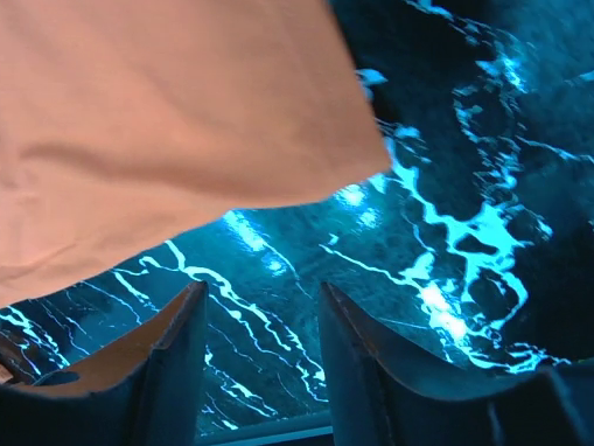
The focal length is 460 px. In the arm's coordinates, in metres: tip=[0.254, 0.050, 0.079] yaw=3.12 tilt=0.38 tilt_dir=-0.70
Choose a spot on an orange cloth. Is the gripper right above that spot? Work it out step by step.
Orange cloth: at (92, 100)
Where the gripper would land: (302, 203)
Error right in the image ≈ -0.100 m
Error up in the image ≈ 0.031 m
Image right, in the arm's axes = (cos(yaw), sin(yaw)) = (cos(3.12), sin(3.12)) = (-1.000, 0.022)
Image up, in the arm's axes = (-sin(yaw), cos(yaw)) = (-0.022, -1.000)
Move = error right × image right + error up × image up = -0.100 × (-1.000, 0.022) + 0.031 × (-0.022, -1.000) = (0.099, -0.033) m
New position = tip + move = (0.254, 0.050) + (0.099, -0.033) = (0.353, 0.017) m
Distance to move = √(0.099² + (-0.033)²) = 0.104 m
Lined up (within 0.02 m)? 0.104 ≥ 0.02, so no
